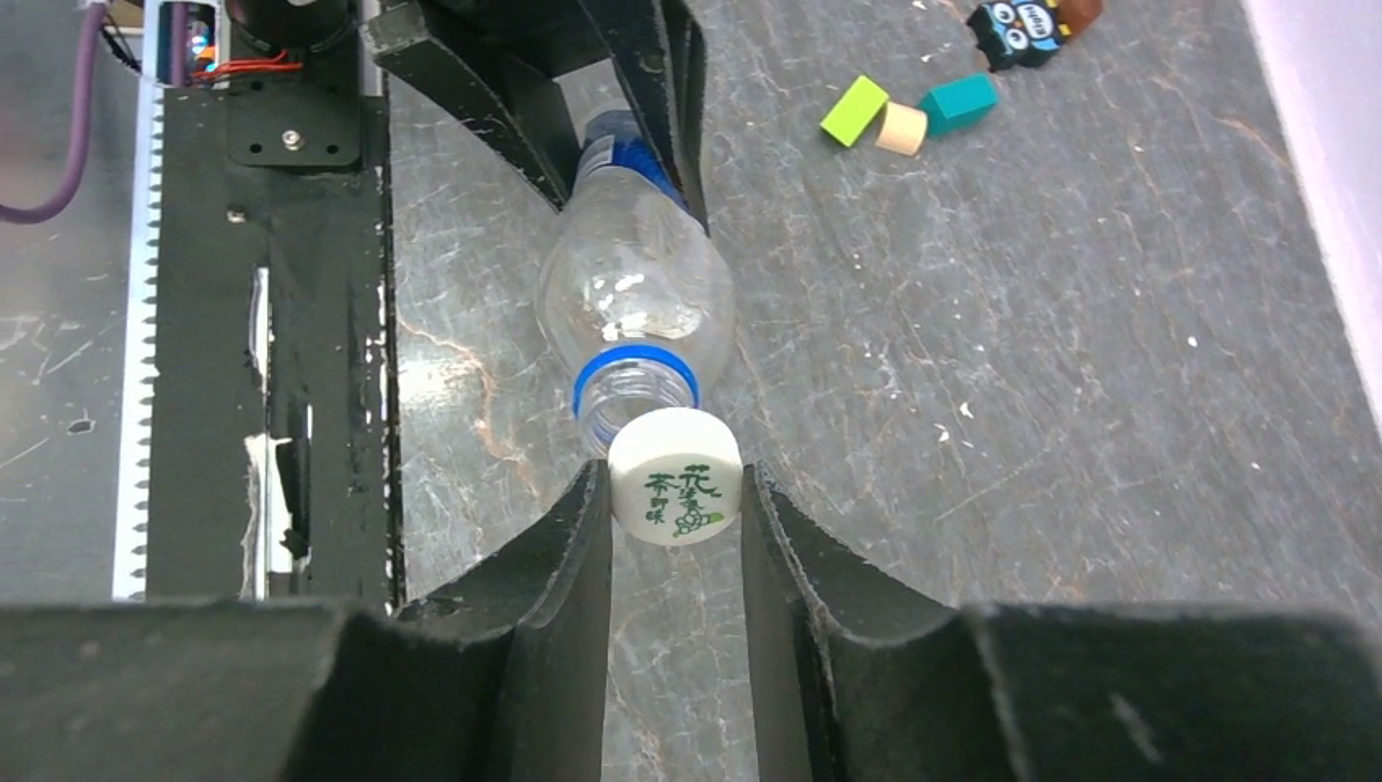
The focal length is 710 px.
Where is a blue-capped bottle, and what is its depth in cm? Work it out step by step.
Location: (636, 292)
Edges: (539, 306), (711, 244)
Size in pixels = √((711 − 539)² + (306 − 244)²) = 183 px
Real size ≈ 5.5 cm
Depth = focal length × real size ÷ size in pixels = 710 × 5.5 ÷ 183 = 21.3 cm
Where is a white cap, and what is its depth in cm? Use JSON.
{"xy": [673, 452], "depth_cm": 14.0}
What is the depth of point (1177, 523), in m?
0.477
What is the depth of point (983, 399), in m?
0.466
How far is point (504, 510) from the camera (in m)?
0.387
